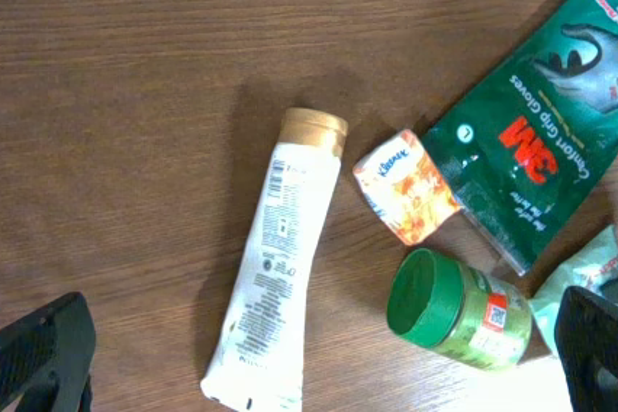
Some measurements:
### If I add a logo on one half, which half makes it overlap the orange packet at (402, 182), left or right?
Right.

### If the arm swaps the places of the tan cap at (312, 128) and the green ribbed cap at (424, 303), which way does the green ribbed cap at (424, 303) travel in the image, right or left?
Left.

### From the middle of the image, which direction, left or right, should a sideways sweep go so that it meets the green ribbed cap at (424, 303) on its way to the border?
Right.

